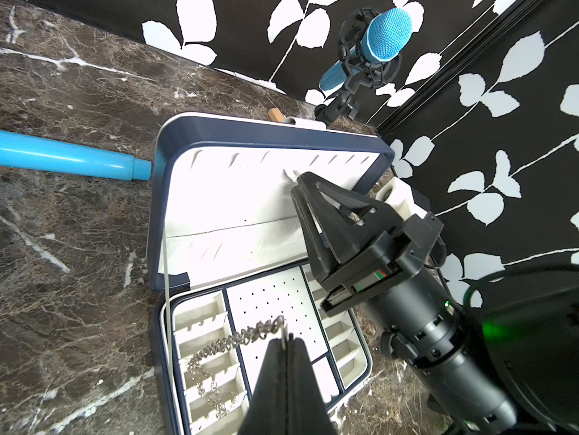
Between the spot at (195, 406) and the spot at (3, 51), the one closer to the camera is the spot at (195, 406).
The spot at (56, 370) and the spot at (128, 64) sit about 0.409 m from each other.
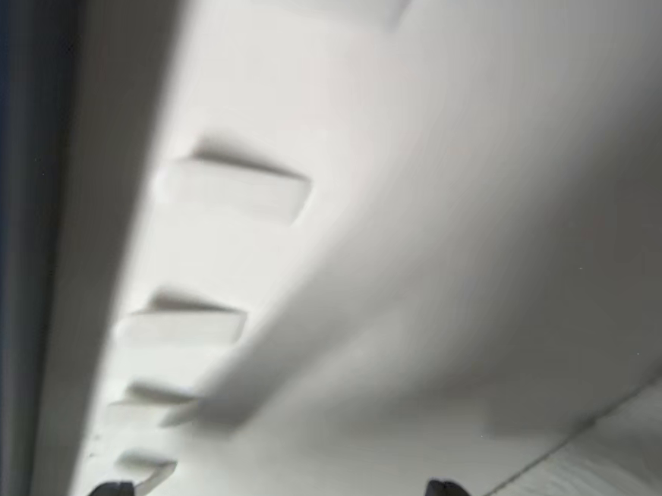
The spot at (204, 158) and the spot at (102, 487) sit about 0.059 m from each other.
